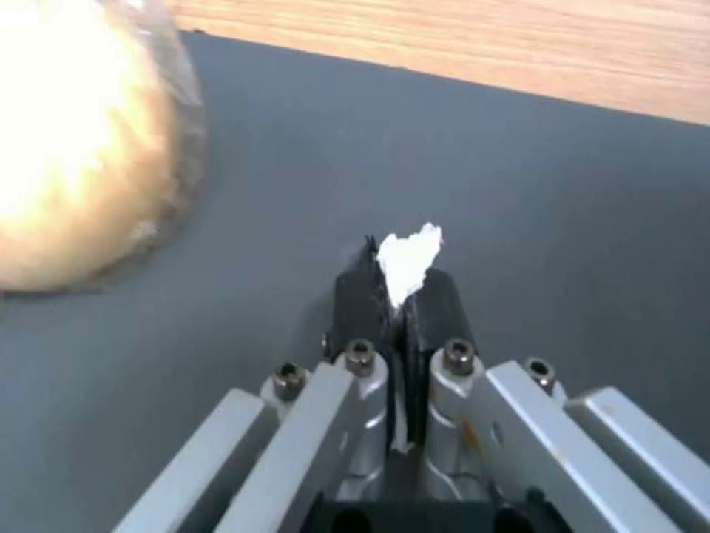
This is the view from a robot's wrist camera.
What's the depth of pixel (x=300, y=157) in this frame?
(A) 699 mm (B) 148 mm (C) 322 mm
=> B
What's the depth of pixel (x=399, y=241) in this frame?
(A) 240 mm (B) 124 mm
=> B
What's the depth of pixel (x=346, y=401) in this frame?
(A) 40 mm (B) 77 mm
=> B
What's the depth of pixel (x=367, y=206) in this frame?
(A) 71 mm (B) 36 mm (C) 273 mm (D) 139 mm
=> D
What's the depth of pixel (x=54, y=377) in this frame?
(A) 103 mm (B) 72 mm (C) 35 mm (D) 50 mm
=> A
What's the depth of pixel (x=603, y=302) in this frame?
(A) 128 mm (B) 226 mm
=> A
